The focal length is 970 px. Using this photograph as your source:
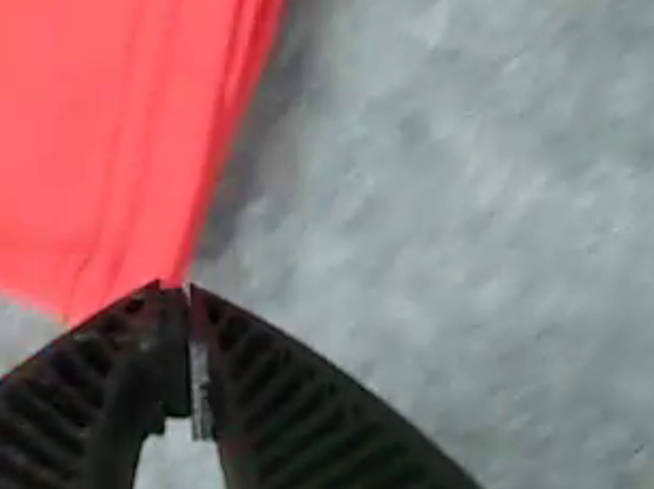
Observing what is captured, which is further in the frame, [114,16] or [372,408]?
[114,16]

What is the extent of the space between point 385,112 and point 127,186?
5.9 centimetres

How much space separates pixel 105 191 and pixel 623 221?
11.7 centimetres

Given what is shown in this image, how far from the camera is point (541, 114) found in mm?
215

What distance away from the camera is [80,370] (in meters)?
0.113

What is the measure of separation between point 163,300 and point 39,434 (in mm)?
33

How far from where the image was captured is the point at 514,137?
0.216 m

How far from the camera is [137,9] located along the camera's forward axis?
184 millimetres

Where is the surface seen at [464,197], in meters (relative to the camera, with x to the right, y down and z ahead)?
(0.031, -0.011, 0.221)

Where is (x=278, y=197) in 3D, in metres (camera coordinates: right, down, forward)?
(-0.011, -0.010, 0.216)

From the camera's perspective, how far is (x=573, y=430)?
25.0 cm

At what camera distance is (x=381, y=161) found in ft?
0.706

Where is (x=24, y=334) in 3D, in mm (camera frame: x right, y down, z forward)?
(-70, 21, 223)

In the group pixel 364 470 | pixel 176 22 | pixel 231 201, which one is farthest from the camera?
pixel 231 201

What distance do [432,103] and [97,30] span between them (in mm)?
73

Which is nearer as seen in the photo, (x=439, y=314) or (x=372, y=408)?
(x=372, y=408)

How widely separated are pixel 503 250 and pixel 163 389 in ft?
0.396

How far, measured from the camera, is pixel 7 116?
19.7 centimetres

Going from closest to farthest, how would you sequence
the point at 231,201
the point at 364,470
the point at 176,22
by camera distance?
the point at 364,470 < the point at 176,22 < the point at 231,201

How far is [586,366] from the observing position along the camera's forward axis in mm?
243

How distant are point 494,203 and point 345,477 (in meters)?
0.133

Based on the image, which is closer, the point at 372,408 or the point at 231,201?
the point at 372,408

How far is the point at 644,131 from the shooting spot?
21.9cm
